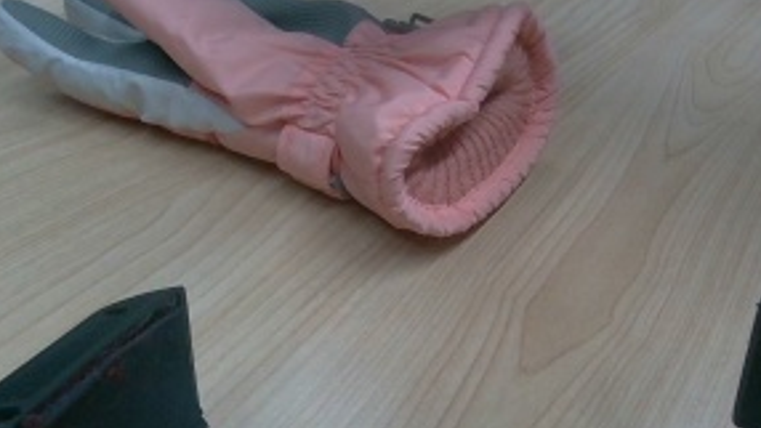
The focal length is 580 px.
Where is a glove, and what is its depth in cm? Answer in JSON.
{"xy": [403, 118], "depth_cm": 16.0}
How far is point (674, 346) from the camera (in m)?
0.163
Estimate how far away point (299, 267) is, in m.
0.179
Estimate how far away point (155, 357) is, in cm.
7.7
